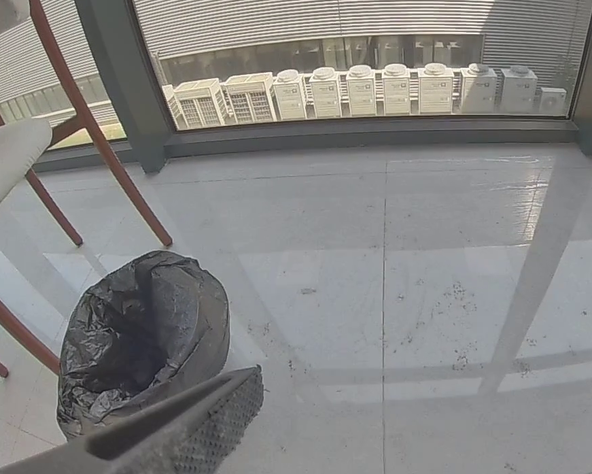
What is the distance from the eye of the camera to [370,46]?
91.2 centimetres

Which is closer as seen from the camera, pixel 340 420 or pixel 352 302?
pixel 340 420

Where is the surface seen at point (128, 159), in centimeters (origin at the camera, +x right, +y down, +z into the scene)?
(-64.1, -27.1, 132.9)

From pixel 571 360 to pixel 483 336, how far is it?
171mm

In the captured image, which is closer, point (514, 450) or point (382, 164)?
point (514, 450)

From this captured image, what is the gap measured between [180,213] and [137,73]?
1.562ft

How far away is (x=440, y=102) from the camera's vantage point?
971 mm

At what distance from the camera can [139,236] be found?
40.22 inches

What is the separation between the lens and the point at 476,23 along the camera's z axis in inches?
30.32

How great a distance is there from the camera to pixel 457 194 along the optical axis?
823mm

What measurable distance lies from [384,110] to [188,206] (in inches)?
25.82

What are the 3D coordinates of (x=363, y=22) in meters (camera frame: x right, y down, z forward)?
(0.153, -0.594, 0.866)

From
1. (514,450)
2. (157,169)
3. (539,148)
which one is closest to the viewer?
(514,450)

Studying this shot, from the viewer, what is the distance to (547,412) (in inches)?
17.30

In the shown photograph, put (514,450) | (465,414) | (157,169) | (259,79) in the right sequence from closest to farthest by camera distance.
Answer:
(514,450), (465,414), (259,79), (157,169)

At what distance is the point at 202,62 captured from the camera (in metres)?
1.07

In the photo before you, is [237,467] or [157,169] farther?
[157,169]

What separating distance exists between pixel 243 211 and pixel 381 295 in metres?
0.46

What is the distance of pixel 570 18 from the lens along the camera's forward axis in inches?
25.96

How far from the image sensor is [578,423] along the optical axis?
0.41m

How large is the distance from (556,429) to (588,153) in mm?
836

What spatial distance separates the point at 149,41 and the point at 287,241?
79.8cm

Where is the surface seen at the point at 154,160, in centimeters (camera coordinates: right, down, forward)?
(-50.2, -25.4, 124.9)
